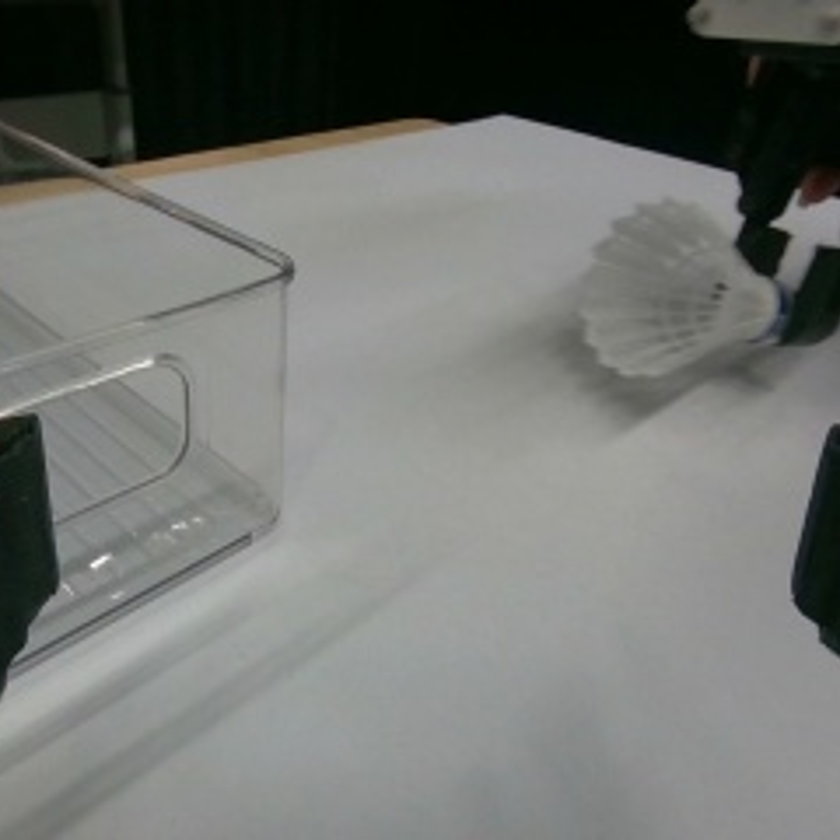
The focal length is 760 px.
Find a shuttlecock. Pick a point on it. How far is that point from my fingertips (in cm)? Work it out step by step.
Where the fingertips would meet: pixel (418, 471), depth ≈ 11.4 cm
Shuttlecock: pixel (670, 292), depth ≈ 29.1 cm
Ahead = object depth − fingertip depth = 29.1 − 11.4 = 17.7 cm
Right of the fingertips ≈ 11.2 cm
Down from the fingertips ≈ -5.7 cm
Total distance = √(ahead² + right² + down²) = √(17.7² + 11.2² + (-5.7)²) = 21.7 cm
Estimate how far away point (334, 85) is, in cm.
164.5
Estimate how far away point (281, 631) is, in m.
0.188
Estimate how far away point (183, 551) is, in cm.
19.5
